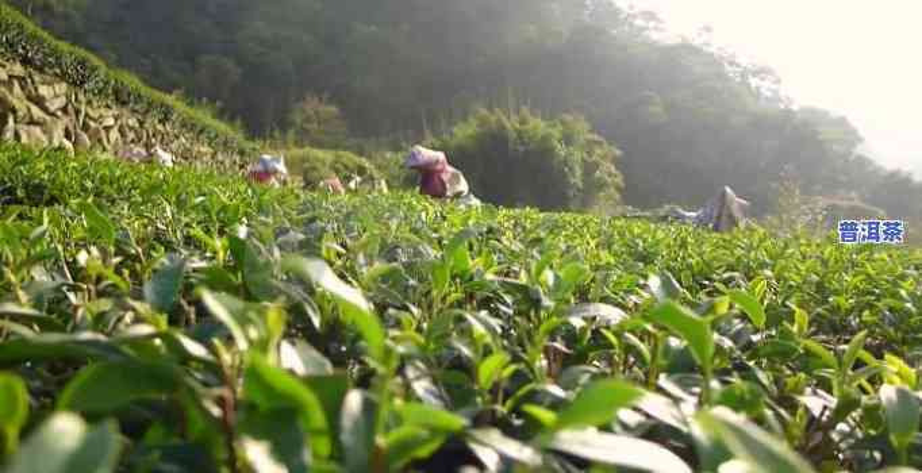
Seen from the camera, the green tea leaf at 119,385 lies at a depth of 47.4 cm.
